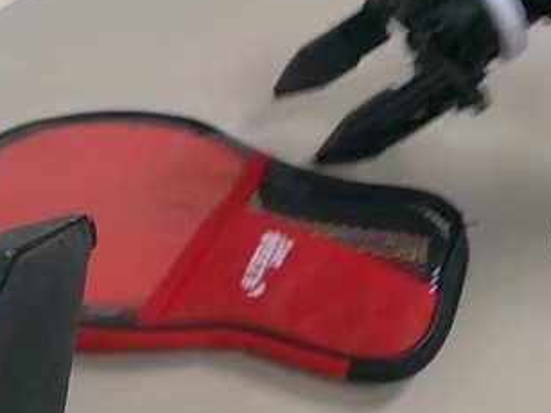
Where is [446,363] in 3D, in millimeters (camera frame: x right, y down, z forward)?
(72, 67, 302)

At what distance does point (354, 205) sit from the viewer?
0.361 m

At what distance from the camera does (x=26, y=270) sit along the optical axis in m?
0.077

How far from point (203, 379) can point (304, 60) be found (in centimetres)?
18.6

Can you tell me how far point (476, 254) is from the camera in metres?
0.359

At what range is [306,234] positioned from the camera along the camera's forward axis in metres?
0.328

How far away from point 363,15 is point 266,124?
95 millimetres

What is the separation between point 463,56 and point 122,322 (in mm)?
198

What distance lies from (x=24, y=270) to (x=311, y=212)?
0.925ft

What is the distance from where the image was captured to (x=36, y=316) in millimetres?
80

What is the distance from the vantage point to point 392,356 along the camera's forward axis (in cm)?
27.9

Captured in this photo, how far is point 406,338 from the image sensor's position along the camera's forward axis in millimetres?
284

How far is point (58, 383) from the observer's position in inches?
3.45

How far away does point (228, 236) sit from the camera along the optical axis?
0.332 metres

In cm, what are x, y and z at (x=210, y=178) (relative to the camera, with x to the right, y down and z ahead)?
(-3.5, -1.5, 38.2)

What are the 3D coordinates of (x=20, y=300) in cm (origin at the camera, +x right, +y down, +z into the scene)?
(-2.7, 1.0, 7.5)
